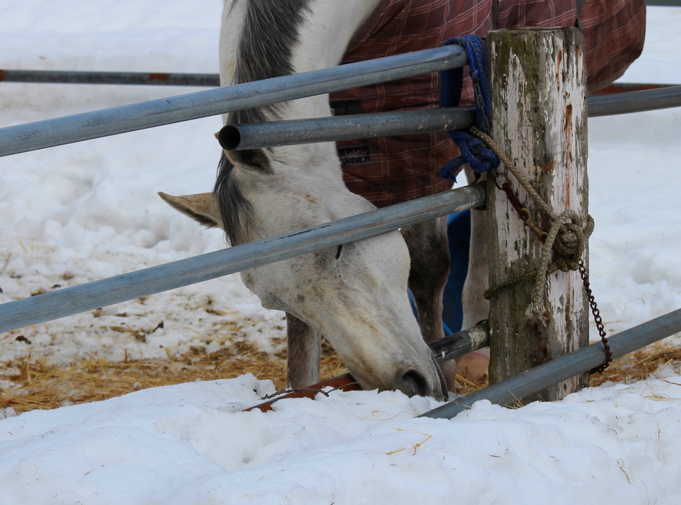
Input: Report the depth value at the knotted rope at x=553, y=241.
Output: 181.0 centimetres.
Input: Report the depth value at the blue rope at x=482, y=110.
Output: 188.4 centimetres.
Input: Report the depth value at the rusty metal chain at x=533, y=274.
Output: 184.5 centimetres.
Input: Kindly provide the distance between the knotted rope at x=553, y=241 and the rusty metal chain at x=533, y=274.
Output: 7.7 centimetres.
